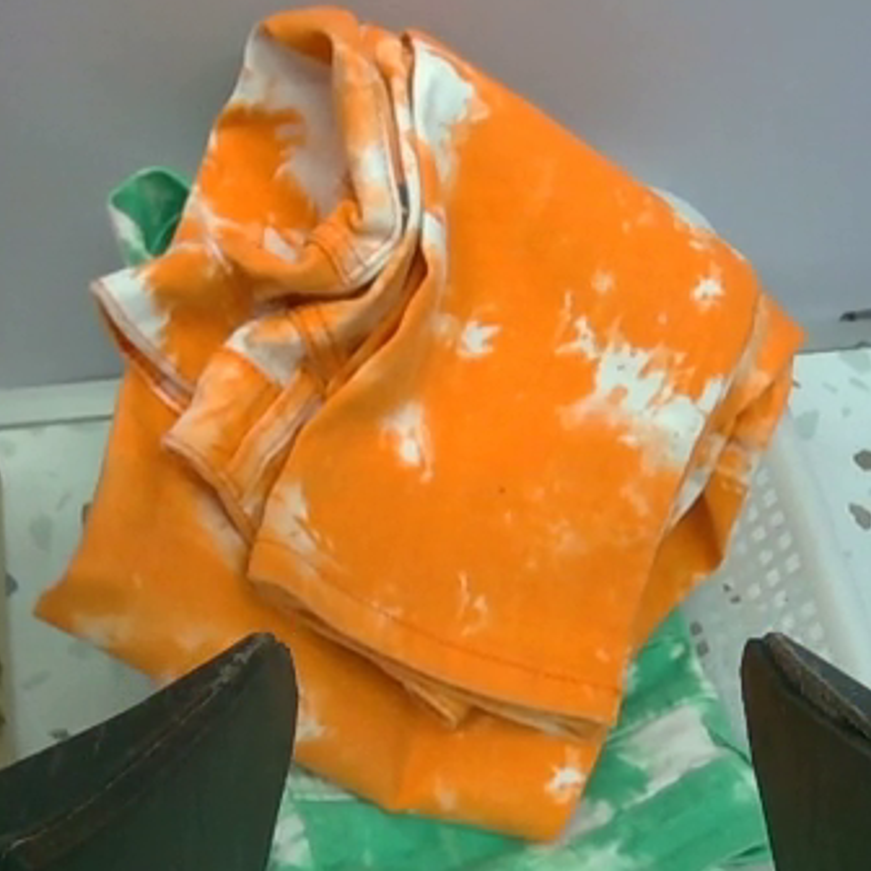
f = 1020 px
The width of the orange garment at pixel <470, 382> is 26.3 centimeters.
